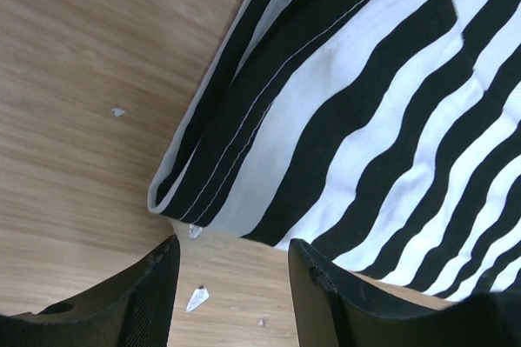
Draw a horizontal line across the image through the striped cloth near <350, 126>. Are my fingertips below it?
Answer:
Yes.
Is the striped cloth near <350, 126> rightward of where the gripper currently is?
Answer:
yes
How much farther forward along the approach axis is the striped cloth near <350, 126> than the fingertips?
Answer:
Roughly 35 mm.
